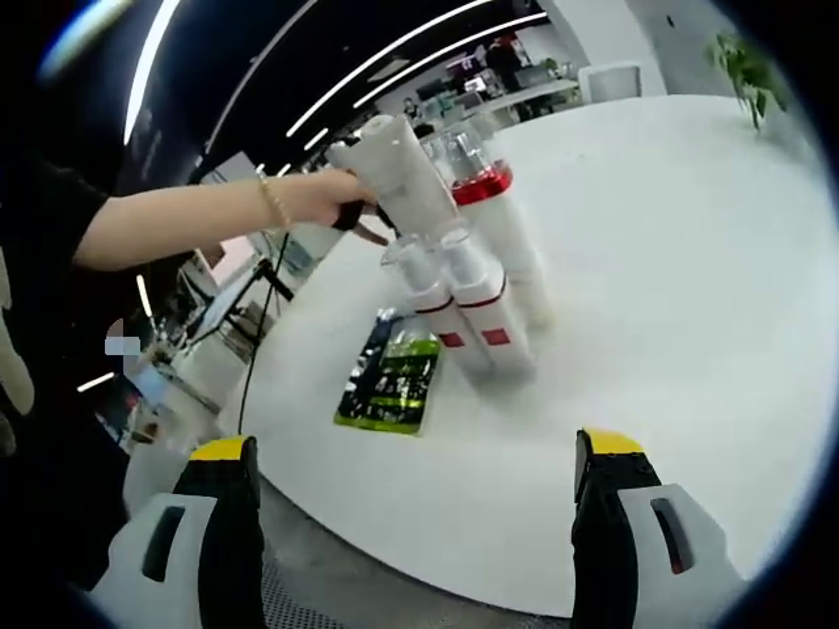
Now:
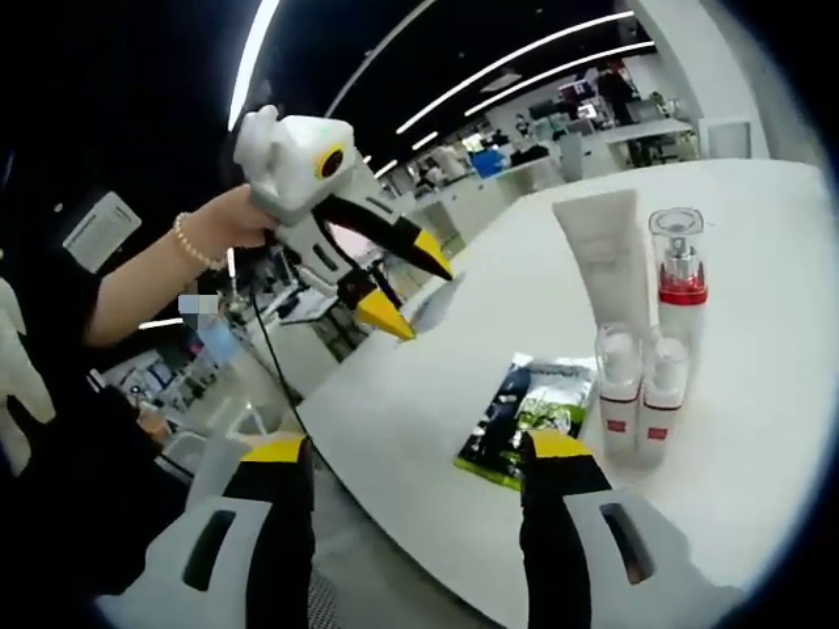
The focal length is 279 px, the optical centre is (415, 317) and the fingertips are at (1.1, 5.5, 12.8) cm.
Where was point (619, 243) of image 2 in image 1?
[402, 166]
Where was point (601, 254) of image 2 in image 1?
[390, 184]
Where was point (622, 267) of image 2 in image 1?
[411, 188]
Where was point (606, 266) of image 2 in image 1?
[398, 192]
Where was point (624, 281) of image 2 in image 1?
[418, 199]
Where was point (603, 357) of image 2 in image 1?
[397, 267]
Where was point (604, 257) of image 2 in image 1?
[393, 185]
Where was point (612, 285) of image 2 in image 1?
[408, 206]
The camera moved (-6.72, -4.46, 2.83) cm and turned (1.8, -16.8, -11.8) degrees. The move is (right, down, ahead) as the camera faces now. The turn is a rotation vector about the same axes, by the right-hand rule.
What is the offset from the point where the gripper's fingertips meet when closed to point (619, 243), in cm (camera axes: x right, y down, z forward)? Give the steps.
In image 1: (402, 166)
Lens distortion: too large to triangulate
Estimated depth ≈ 13.5 cm
Right of the camera ≈ 12.8 cm
Down from the camera ≈ -4.6 cm
From the fingertips = (right, down, depth) - fingertips = (12.8, -4.6, 13.5) - (1.1, 5.5, 12.8) = (11.7, -10.1, 0.7) cm
Would the fingertips close on that exact spot? no
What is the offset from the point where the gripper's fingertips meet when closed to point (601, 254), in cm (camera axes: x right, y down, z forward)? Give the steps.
In image 1: (390, 184)
Lens distortion: too large to triangulate
Estimated depth ≈ 14.9 cm
Right of the camera ≈ 12.1 cm
Down from the camera ≈ -4.1 cm
From the fingertips = (right, down, depth) - fingertips = (12.1, -4.1, 14.9) - (1.1, 5.5, 12.8) = (11.0, -9.6, 2.1) cm
Would the fingertips close on that exact spot? no
